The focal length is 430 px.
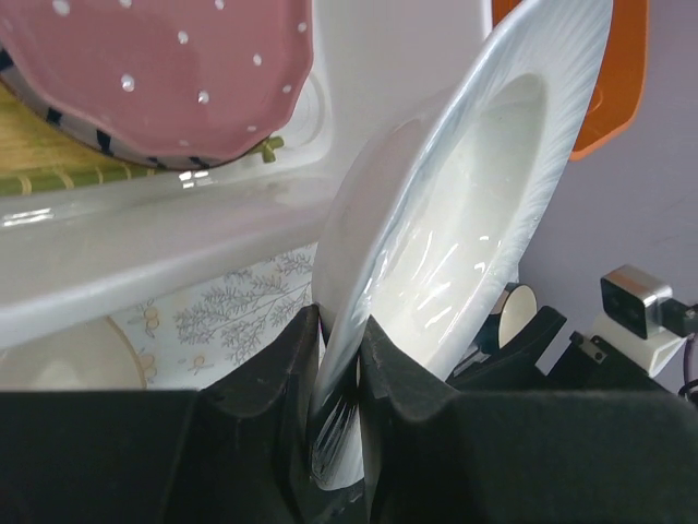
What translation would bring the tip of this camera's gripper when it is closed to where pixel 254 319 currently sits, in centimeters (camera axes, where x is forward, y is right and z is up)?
(23.1, -7.5, -2.9)

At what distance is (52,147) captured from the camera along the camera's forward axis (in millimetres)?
231

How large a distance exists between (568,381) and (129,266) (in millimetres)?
331

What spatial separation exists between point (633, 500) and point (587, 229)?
0.725 meters

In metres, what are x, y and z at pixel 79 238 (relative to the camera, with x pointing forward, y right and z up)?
(0.208, -0.128, 0.014)

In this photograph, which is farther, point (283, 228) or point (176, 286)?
point (283, 228)

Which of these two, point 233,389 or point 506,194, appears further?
point 506,194

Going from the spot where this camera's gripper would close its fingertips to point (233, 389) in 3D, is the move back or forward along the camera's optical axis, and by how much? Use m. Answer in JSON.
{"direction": "back", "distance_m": 0.072}

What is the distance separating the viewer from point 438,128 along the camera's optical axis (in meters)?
0.099

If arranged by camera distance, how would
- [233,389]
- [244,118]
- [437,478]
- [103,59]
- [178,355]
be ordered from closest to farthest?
[437,478]
[233,389]
[103,59]
[244,118]
[178,355]

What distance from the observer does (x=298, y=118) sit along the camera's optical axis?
35.0 centimetres

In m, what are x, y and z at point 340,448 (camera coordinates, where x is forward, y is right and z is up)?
(0.130, 0.000, -0.056)

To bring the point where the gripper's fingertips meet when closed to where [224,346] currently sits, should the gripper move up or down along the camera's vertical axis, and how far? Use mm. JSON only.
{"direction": "down", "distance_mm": 50}

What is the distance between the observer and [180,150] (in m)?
0.242

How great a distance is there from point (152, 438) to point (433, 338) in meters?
0.180

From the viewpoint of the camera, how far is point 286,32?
29.2cm

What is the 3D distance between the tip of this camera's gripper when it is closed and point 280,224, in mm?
61

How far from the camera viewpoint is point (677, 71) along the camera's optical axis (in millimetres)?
517

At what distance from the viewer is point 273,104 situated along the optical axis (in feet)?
0.937

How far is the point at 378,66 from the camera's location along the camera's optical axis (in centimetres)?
32.9

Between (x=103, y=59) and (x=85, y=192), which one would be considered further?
(x=85, y=192)

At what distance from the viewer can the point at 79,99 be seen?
0.677 feet

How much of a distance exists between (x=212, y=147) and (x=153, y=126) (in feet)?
0.112

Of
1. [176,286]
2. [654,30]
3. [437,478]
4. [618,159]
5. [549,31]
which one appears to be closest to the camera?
[437,478]

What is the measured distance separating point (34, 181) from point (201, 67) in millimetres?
113

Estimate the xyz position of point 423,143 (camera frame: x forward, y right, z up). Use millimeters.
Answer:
(100, 19, 28)

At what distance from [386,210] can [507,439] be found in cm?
7.7
